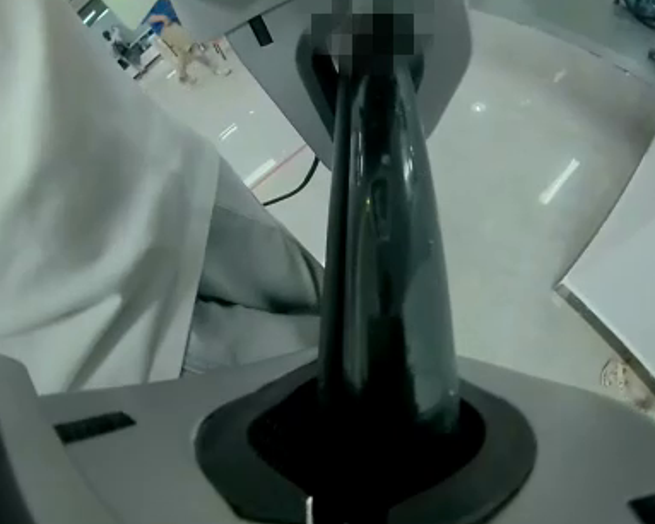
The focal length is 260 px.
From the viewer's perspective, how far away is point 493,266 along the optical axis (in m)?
0.870

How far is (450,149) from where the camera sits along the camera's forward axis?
1084mm

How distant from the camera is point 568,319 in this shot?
68.9 centimetres

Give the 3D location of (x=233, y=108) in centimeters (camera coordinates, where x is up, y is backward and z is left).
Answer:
(133.7, -207.2, 89.8)

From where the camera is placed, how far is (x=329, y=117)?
118mm

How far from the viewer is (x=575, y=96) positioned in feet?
2.701

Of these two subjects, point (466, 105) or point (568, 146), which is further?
point (466, 105)

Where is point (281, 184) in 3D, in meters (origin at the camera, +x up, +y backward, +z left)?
(0.441, -1.460, 0.275)

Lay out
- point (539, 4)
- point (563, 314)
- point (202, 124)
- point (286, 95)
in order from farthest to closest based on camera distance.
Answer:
1. point (202, 124)
2. point (539, 4)
3. point (563, 314)
4. point (286, 95)

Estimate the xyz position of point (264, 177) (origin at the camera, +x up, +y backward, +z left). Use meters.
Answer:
(0.508, -1.542, 0.400)

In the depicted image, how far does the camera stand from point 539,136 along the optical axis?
0.893 m

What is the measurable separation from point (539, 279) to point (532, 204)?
328mm

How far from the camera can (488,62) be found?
112.4cm

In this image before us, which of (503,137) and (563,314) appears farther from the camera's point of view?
(503,137)

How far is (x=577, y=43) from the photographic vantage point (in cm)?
64.1

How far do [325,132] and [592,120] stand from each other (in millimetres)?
1605

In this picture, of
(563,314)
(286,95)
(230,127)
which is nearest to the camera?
(286,95)

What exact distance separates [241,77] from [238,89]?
9.79 inches

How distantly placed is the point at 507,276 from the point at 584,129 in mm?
915

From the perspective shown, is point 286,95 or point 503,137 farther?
point 503,137

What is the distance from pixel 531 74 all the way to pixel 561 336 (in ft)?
4.772

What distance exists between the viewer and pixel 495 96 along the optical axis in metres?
1.050

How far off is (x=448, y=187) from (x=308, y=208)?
701 millimetres
